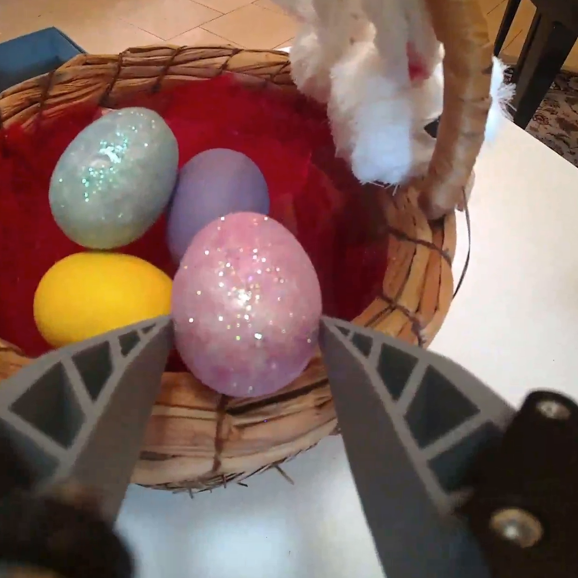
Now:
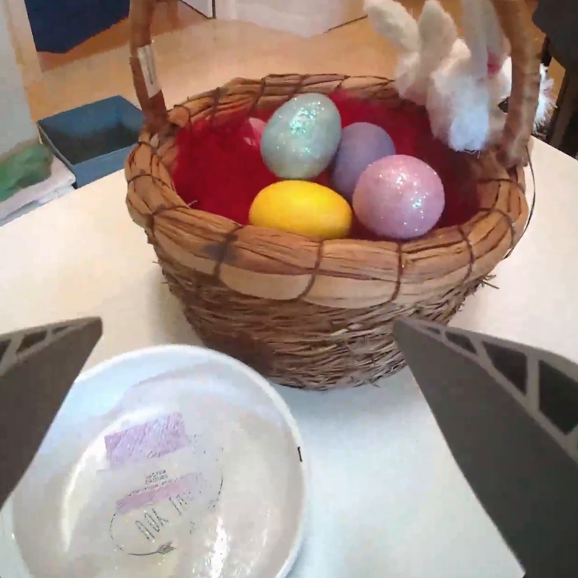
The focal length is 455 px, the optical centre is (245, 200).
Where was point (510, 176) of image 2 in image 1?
[434, 235]
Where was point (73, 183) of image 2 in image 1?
out of view
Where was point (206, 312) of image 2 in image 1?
hidden
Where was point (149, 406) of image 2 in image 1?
out of view
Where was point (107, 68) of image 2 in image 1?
out of view
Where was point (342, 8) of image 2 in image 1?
out of view
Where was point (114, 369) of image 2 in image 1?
out of view
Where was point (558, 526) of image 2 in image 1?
on the gripper
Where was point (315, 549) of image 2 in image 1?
out of view
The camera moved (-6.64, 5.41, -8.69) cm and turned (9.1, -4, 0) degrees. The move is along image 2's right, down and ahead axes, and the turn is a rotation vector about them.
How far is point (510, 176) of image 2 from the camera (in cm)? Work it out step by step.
Same point in image 1: (434, 235)
Lens distortion: too large to triangulate
Depth by eye: about 25.2 cm
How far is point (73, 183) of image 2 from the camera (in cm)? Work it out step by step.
Same point in image 1: out of view, so can't triangulate
Depth by eye: about 131.3 cm
